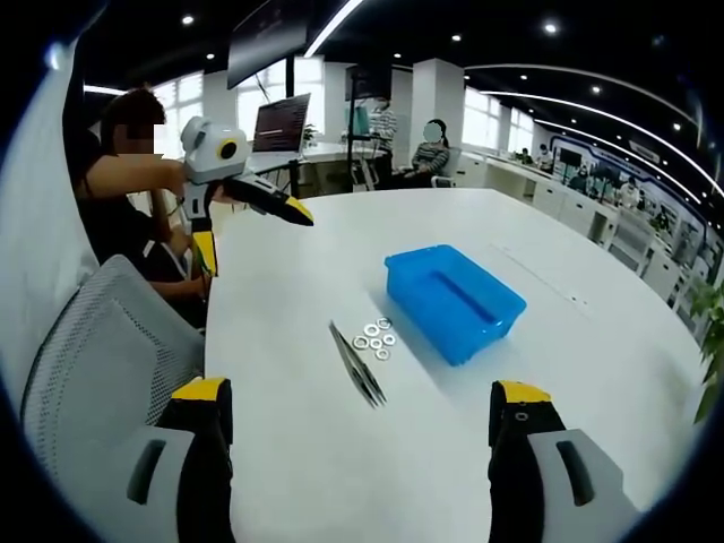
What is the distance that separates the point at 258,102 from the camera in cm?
296.2

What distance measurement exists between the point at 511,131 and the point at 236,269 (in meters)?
6.66

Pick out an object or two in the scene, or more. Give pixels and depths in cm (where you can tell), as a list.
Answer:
- monitor [281,123]: 73.7 cm
- mesh office chair [103,352]

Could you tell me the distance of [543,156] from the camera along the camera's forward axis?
3.66 metres

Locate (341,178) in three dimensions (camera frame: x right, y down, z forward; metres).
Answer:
(-0.268, -1.157, 2.660)

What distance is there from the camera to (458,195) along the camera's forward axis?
0.85 meters

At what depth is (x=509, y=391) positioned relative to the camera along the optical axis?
83 mm

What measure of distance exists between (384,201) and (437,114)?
3.84 m

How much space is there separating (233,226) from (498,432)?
25.34 inches

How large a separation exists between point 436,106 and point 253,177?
4269 mm

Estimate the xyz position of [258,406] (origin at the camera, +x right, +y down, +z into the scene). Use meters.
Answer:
(-0.103, 0.128, 0.192)

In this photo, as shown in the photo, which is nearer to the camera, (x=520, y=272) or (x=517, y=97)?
(x=520, y=272)

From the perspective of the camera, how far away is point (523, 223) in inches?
25.69

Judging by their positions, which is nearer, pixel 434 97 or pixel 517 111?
pixel 434 97

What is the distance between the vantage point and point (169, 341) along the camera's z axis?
0.677 ft

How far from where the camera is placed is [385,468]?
15.0 centimetres

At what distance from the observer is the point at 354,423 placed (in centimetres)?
18.7

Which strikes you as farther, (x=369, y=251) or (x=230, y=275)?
(x=369, y=251)
